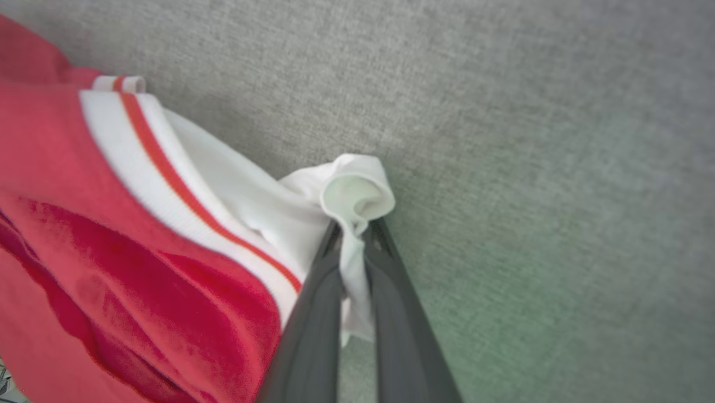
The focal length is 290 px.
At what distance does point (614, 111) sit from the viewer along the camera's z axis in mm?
73

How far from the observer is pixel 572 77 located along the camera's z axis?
7.3 centimetres

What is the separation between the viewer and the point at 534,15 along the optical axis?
7.1 centimetres

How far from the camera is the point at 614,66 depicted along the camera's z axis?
0.070 meters

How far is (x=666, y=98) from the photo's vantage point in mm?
70

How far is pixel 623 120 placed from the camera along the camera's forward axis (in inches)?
2.87

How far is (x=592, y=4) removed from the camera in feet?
0.227

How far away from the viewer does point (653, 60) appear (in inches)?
2.69
